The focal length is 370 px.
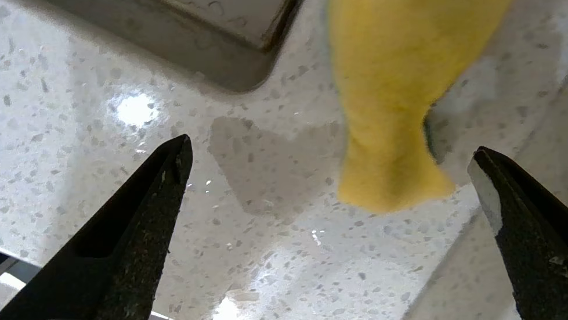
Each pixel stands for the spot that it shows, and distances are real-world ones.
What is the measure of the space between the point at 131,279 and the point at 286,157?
0.284 feet

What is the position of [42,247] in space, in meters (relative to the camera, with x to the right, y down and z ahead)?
(-0.106, 0.039, 0.167)

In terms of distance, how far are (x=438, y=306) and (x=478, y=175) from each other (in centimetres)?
6.9

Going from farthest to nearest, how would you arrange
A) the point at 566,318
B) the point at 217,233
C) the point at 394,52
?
the point at 217,233 > the point at 394,52 > the point at 566,318

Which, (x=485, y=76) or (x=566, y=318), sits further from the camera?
(x=485, y=76)

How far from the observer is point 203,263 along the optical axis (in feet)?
0.551

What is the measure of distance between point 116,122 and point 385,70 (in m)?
0.107

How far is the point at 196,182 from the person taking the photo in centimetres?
15.9

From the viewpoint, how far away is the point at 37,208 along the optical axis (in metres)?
0.162

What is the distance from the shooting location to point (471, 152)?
15.0cm

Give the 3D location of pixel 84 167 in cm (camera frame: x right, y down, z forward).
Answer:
(-8.3, 0.3, 15.8)

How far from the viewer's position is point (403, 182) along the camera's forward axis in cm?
14.5

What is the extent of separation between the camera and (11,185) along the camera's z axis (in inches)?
6.28

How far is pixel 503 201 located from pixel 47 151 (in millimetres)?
168

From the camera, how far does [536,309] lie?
0.084m

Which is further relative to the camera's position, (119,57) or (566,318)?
(119,57)

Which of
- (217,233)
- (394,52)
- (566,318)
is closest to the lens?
(566,318)

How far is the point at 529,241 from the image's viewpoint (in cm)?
8.7

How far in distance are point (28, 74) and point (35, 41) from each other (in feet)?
0.042

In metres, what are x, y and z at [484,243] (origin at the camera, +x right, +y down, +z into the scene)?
(0.083, 0.034, 0.150)

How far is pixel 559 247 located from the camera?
7.9cm

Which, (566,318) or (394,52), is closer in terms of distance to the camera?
(566,318)

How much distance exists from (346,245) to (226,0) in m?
0.117
